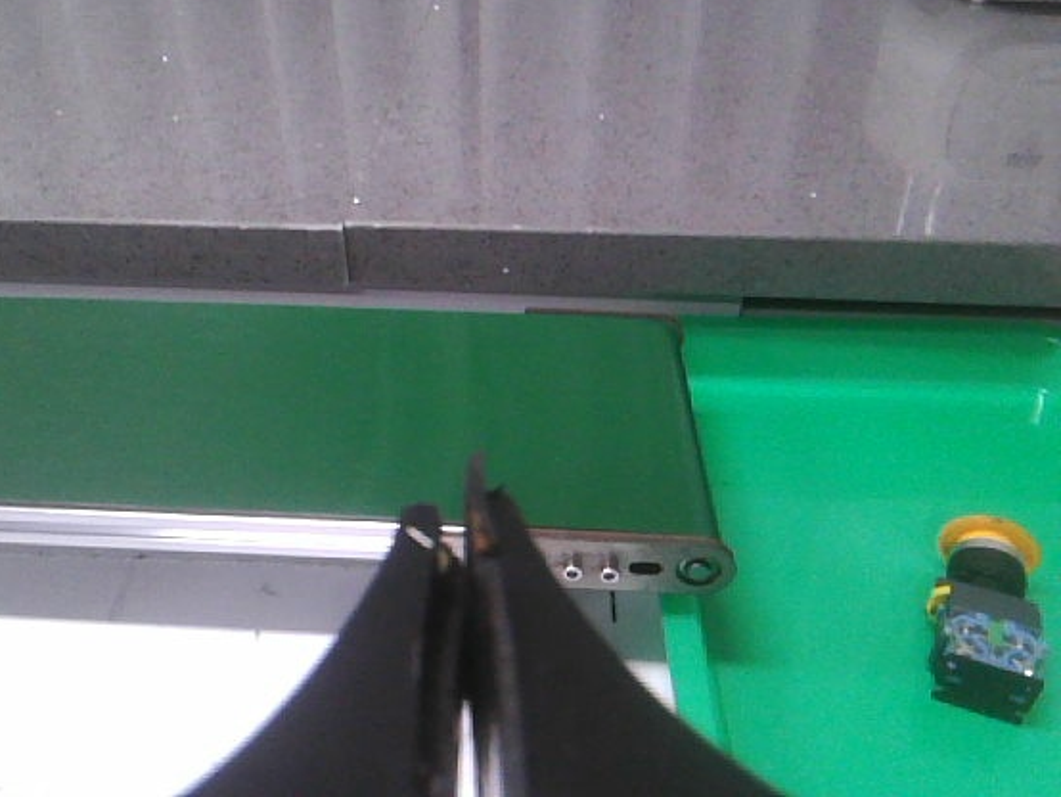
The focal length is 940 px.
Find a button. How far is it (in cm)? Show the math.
Location: (985, 614)
Edges: (979, 515), (991, 716)
Span in the image = √((991 - 979)² + (716 - 515)²) = 201 px
Physical span ≈ 8.2 cm
Depth = focal length × physical span / span in the image = 940 × 8.2 / 201 = 38.3 cm
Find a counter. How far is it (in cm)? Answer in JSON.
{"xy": [412, 91], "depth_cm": 70.3}
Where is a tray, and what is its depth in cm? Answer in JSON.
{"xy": [851, 455], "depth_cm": 49.5}
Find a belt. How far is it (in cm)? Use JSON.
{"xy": [259, 405], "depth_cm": 42.9}
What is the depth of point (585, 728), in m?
0.068
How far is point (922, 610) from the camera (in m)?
0.412
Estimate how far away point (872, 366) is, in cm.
53.5
